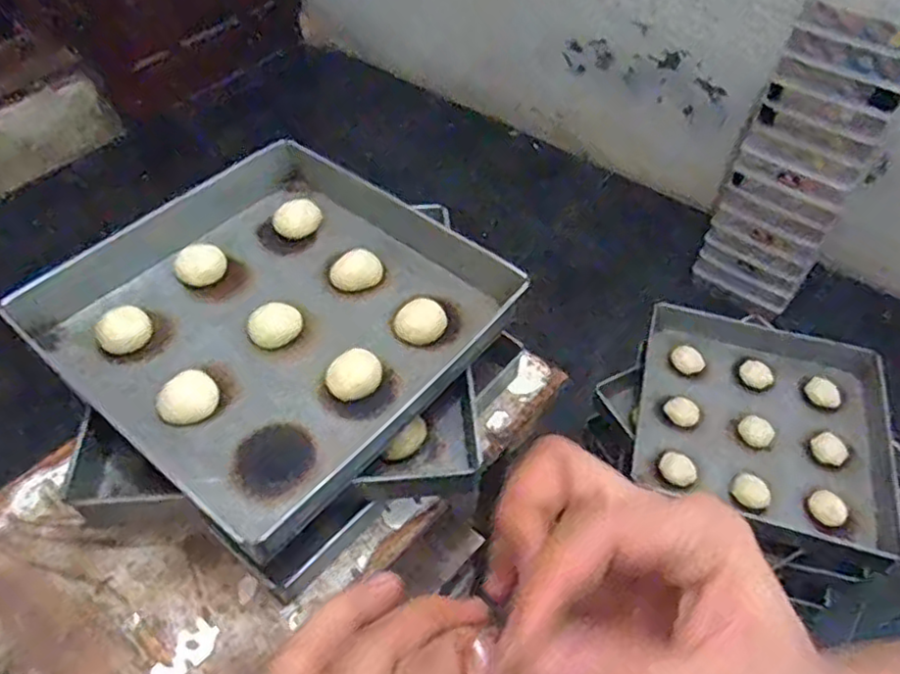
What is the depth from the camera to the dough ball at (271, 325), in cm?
78.2
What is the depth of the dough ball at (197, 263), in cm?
83.7
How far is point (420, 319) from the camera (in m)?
0.772
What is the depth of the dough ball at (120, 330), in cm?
77.3
